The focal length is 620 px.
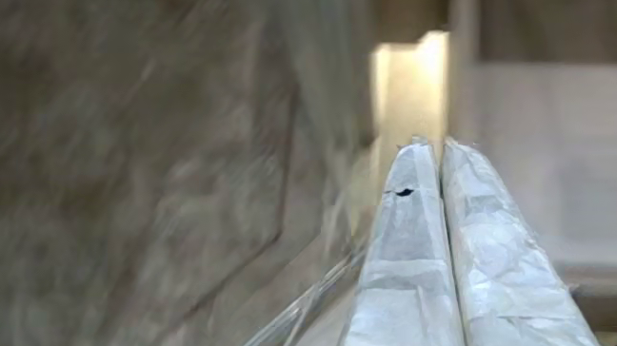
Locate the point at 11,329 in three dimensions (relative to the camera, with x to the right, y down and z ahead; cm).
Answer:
(-36.8, 19.8, 81.1)

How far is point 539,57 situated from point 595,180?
0.470 ft

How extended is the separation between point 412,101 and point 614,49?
324 millimetres

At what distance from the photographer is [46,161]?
89.9 centimetres

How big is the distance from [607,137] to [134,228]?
1.952 ft

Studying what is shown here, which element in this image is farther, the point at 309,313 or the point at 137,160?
the point at 137,160

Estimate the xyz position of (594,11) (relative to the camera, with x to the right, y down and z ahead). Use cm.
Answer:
(30.4, -17.2, 62.5)

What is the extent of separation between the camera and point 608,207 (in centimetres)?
55.1

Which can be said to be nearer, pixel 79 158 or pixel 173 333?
pixel 173 333

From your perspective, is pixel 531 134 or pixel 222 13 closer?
pixel 531 134

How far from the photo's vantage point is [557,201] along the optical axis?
561 mm

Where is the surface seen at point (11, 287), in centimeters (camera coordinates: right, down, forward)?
(-37.7, 14.9, 83.2)

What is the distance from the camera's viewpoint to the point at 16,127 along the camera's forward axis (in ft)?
3.048

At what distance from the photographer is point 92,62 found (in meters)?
0.960

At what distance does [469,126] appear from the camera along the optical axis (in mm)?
487

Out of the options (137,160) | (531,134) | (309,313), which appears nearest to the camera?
(531,134)

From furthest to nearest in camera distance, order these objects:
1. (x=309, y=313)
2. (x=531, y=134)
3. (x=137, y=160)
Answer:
1. (x=137, y=160)
2. (x=309, y=313)
3. (x=531, y=134)

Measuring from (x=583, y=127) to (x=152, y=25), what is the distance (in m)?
0.662

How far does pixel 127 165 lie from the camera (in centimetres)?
88.3

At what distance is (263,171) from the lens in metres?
0.862

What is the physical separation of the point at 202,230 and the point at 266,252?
91mm

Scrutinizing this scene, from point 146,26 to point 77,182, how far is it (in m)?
0.262

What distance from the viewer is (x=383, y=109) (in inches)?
34.70
